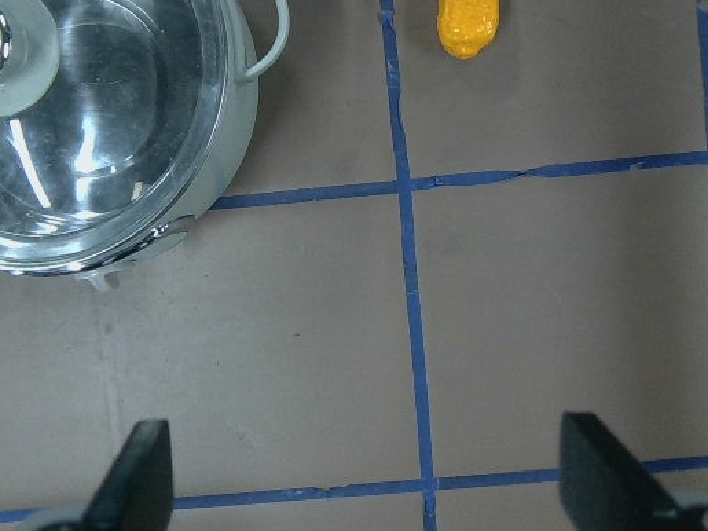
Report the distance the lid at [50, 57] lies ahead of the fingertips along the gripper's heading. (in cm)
The axial distance from the jaws to the lid at [50, 57] is 18.4 cm.
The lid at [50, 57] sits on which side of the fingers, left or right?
For alignment with the lid at [50, 57], the direction of travel is left.
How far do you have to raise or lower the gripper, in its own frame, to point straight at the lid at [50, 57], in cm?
The up/down offset of the lid at [50, 57] from the tool axis, in the tool frame, is 11.7 cm up.
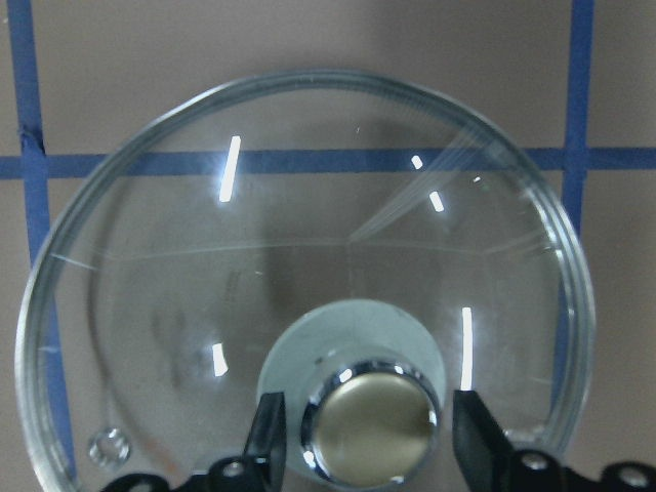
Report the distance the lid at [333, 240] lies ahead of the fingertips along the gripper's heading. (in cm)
The axial distance from the jaws to the lid at [333, 240] is 5.9 cm.
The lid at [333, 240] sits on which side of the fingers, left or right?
For alignment with the lid at [333, 240], the direction of travel is left.
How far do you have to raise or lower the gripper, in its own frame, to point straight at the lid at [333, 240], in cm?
The up/down offset of the lid at [333, 240] from the tool axis, in the tool frame, is 5.5 cm up.
